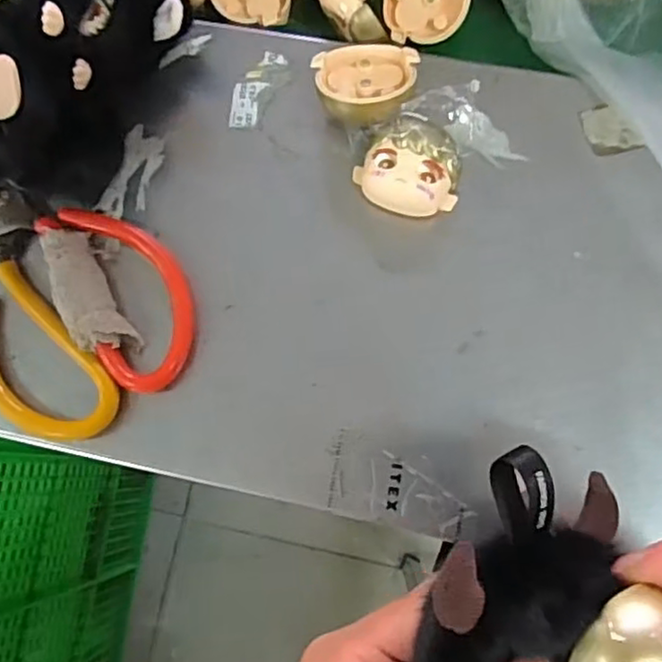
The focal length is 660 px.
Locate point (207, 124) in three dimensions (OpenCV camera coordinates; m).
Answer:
(-0.065, -0.109, 0.351)

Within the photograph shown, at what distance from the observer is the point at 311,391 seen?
0.316 metres

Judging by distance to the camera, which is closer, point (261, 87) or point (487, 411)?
point (487, 411)

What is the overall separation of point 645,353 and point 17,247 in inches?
12.53

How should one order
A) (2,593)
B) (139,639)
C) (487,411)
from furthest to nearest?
(139,639) > (2,593) > (487,411)

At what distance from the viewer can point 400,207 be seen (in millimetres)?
318

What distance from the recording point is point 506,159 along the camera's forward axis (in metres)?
0.334

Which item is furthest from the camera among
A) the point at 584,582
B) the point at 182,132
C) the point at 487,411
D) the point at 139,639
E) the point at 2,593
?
the point at 139,639

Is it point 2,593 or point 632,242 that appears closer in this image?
point 632,242

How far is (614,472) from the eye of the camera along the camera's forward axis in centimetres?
30.3

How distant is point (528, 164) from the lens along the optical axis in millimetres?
333

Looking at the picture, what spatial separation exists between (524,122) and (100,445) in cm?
26.6

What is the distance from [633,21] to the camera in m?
0.355

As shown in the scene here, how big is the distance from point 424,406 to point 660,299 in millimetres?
126

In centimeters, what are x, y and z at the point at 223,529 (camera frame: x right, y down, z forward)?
(-16.6, 30.7, 100.6)

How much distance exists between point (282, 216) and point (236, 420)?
10.5 cm

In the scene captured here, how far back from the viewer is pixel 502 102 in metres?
0.337

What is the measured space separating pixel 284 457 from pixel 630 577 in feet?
0.525

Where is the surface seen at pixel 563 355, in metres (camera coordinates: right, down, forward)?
(0.112, 0.012, 0.315)

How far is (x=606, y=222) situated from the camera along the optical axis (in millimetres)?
325

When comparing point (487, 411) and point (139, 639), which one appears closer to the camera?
point (487, 411)

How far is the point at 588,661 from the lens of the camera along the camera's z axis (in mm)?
188

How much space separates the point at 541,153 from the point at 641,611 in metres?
0.223
